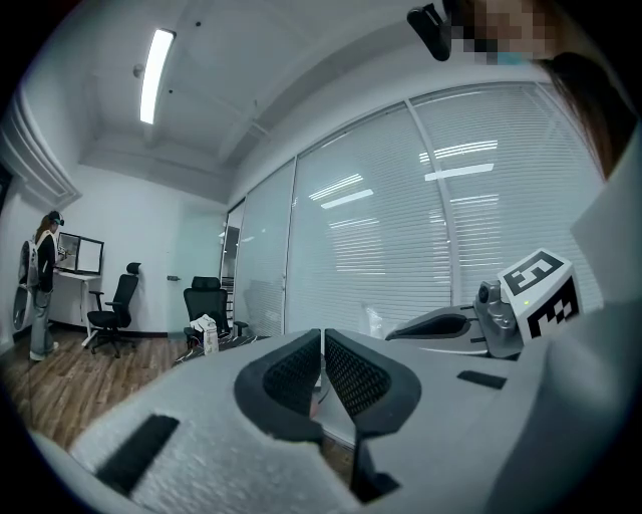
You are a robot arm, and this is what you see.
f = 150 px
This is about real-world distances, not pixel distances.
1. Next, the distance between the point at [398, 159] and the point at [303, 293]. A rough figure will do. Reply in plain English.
I'd say 43 in.
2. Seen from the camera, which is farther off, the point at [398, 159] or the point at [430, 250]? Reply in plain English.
The point at [398, 159] is deeper.
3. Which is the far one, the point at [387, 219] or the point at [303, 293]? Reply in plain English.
My answer is the point at [303, 293].
